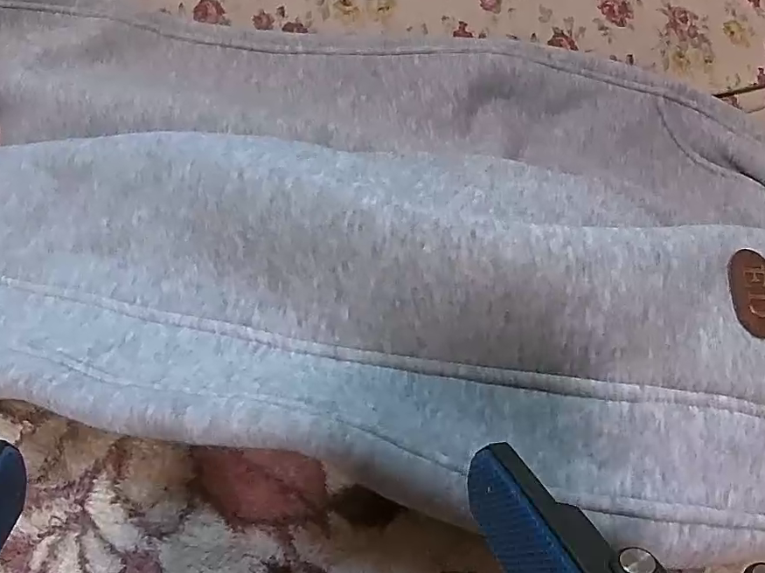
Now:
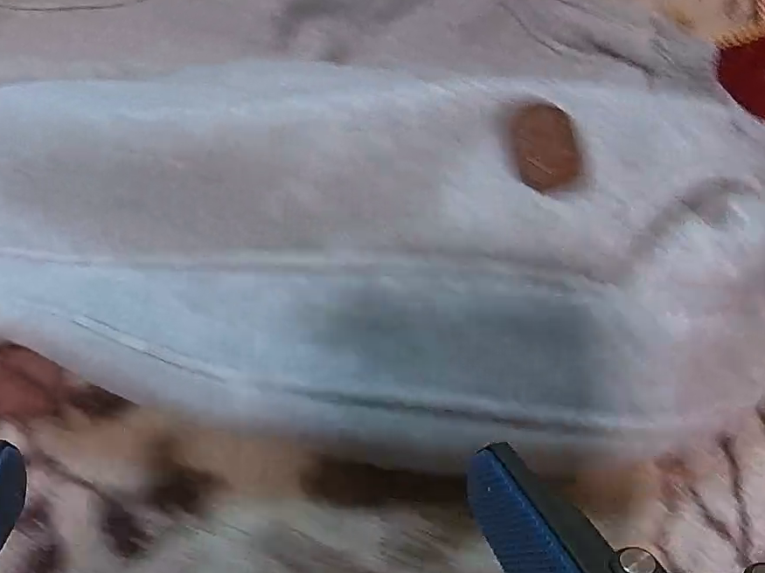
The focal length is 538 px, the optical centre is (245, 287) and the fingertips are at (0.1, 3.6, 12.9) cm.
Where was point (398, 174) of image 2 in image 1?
[666, 314]
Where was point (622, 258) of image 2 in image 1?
out of view
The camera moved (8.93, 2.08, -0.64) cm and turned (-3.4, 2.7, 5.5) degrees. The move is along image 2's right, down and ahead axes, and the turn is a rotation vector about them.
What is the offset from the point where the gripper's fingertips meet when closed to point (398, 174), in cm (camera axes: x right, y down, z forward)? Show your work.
Match in image 1: (666, 314)
Lens distortion: too large to triangulate
Depth ≈ 15.4 cm
Right of the camera ≈ 4.6 cm
Down from the camera ≈ -3.4 cm
From the fingertips = (right, down, depth) - fingertips = (4.6, -3.4, 15.4) - (0.1, 3.6, 12.9) = (4.5, -7.0, 2.5) cm
Between the fingers? no
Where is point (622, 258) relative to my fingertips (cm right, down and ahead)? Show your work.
Match in image 1: out of view, so can't triangulate
Depth ≈ 13.1 cm
Right of the camera ≈ 11.2 cm
Down from the camera ≈ -0.9 cm
From the fingertips = (right, down, depth) - fingertips = (11.2, -0.9, 13.1) - (0.1, 3.6, 12.9) = (11.1, -4.5, 0.2) cm
Between the fingers? no
